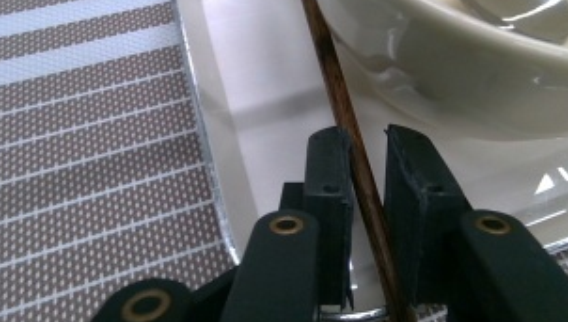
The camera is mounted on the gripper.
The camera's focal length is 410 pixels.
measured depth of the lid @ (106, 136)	Not in the image
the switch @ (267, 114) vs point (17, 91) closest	Not visible
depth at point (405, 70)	9 cm
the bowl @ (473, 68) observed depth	7 cm
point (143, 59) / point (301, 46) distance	6 cm
